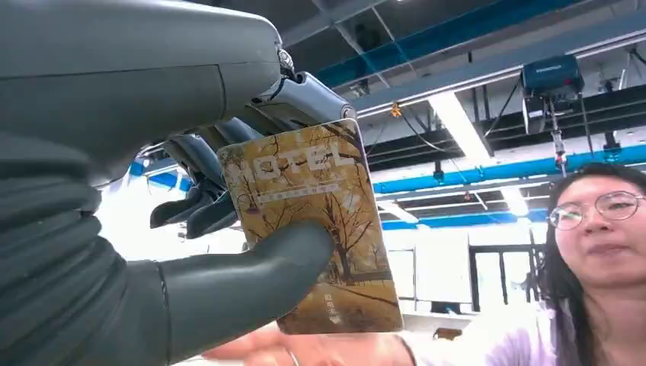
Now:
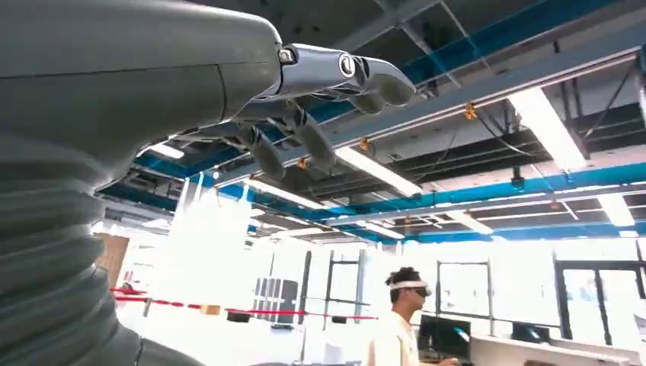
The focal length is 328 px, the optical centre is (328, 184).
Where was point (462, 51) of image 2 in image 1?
[390, 54]
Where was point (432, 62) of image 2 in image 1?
[364, 63]
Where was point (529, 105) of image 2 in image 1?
[444, 107]
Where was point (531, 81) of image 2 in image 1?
[446, 86]
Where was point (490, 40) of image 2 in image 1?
[415, 46]
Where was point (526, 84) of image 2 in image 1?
[442, 88]
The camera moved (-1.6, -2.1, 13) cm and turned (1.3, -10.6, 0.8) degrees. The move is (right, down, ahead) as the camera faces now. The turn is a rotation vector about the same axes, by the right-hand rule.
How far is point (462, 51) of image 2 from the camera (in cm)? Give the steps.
In image 1: (390, 54)
Lens distortion: small
Without the rotation = (390, 54) rotated by (-1.3, 10.6, -0.8) degrees = (453, 55)
Shift in x = 453 - 462 = -9 px, too small to triangulate
Estimated depth: about 234.5 cm
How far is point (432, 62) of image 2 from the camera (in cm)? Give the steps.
In image 1: (364, 63)
Lens distortion: small
Without the rotation = (364, 63) rotated by (-1.3, 10.6, -0.8) degrees = (425, 66)
Shift in x = 425 - 432 = -7 px, too small to triangulate
Estimated depth: about 247.9 cm
